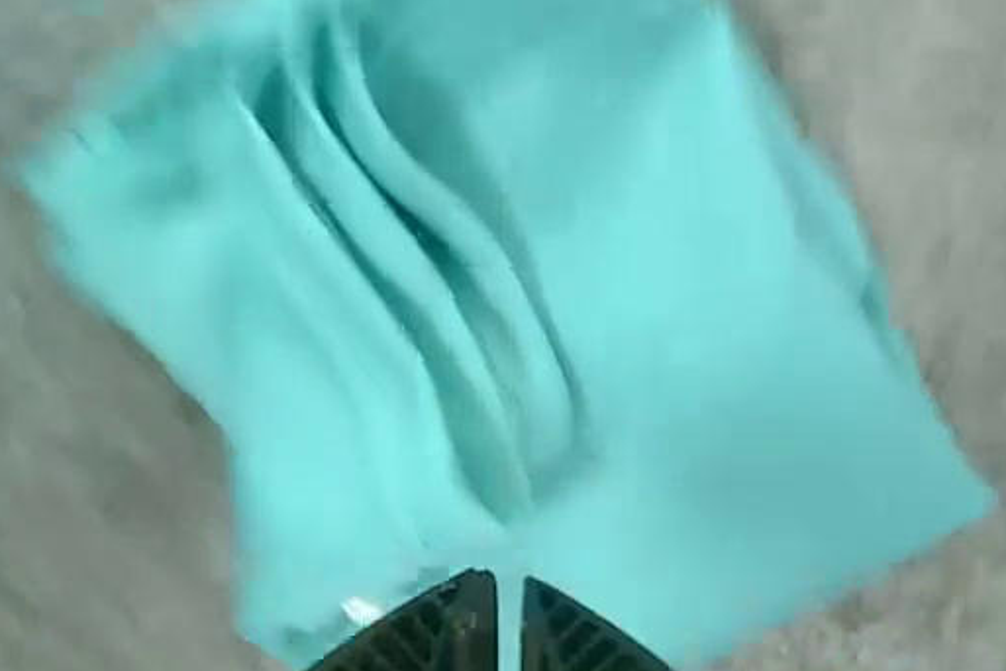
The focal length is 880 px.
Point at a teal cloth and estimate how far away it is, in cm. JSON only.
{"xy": [501, 267], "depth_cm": 18.6}
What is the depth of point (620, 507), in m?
0.205
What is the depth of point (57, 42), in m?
0.169
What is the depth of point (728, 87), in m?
0.175
